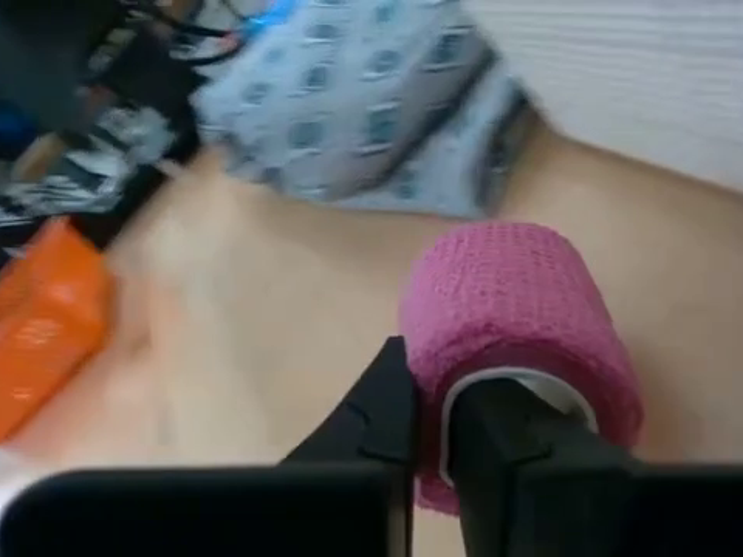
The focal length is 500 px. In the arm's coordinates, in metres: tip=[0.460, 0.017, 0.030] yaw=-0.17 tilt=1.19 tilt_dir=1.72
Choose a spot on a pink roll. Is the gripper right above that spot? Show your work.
Pink roll: pixel (517, 331)
Going straight down, the gripper lands at: (433, 363)
Error right in the picture ≈ 0.026 m
Error up in the picture ≈ -0.012 m (measured in the arm's xy plane; from this camera angle, the point appears above the landing spot)
Picture right, in the arm's axes = (cos(yaw), sin(yaw)) = (cos(-0.17), sin(-0.17)) = (0.986, -0.169)
Picture up, in the arm's axes = (-sin(yaw), cos(yaw)) = (0.169, 0.986)
Move = error right × picture right + error up × picture up = 0.026 × (0.986, -0.169) + (-0.012) × (0.169, 0.986) = (0.024, -0.016) m
New position = tip + move = (0.460, 0.017) + (0.024, -0.016) = (0.484, 0.001) m
Length of the move = √(0.024² + (-0.016)²) = 0.029 m
Lined up (within 0.02 m)? 0.029 ≥ 0.02, so no
